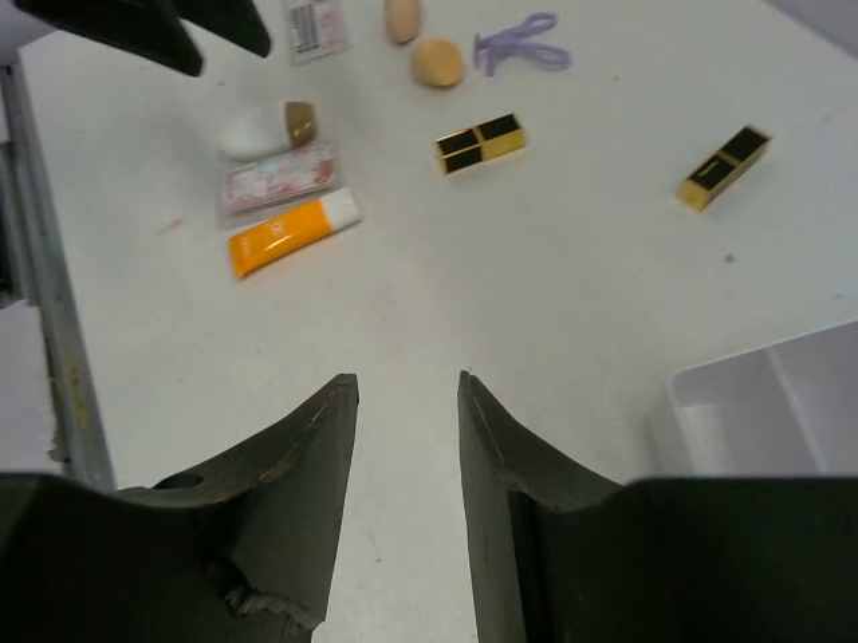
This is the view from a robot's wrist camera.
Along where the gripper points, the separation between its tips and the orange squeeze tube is 27.4 centimeters.
